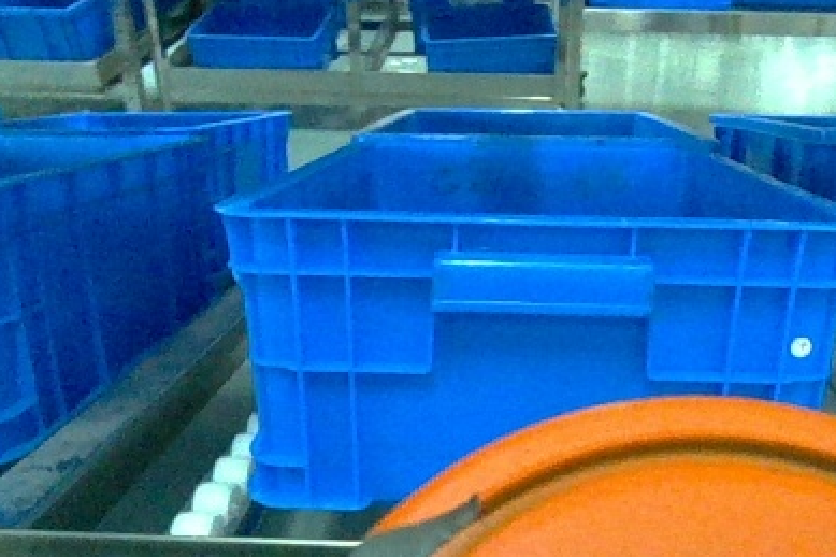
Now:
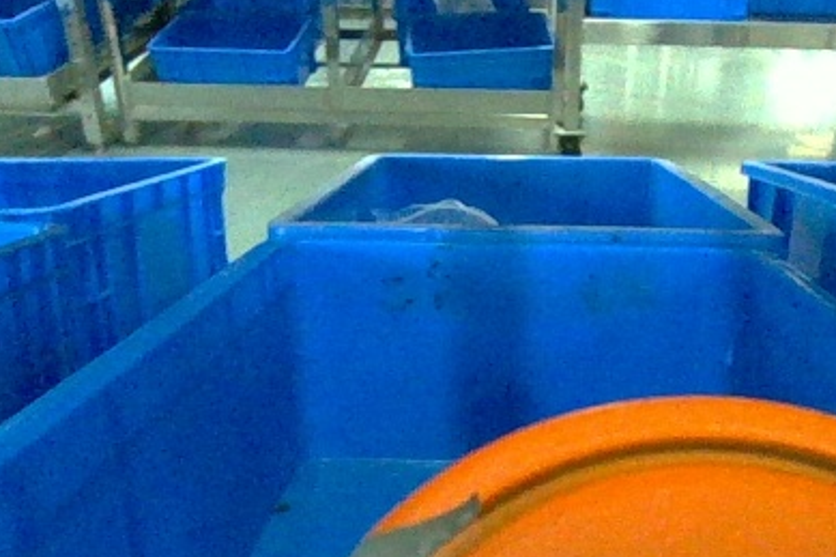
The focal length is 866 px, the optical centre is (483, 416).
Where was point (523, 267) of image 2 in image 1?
[535, 162]
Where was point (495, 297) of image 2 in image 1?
[515, 184]
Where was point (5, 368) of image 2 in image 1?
[171, 228]
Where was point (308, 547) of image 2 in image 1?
hidden
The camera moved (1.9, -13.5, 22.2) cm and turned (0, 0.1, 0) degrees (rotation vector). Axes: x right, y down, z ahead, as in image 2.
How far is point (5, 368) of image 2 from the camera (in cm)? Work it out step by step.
In image 1: (171, 228)
Lens distortion: small
Corrected for the turn = (171, 228) rotated by (0, -0.1, 0) degrees = (169, 228)
Shift in x = 169 - 5 = 164 px
Pixels from centre = 169 - 483 = -314 px
Depth = (focal length · move right - pixels from centre · move ahead) / shift = (866 · 1.9 - (-314) · 22.2) / 164 = (1645.4 - (-6970.8)) / 164 = 8616.2 / 164 = 52.5 cm
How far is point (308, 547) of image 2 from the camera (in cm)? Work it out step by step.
In image 1: hidden, so can't triangulate
Depth ≈ 50.6 cm
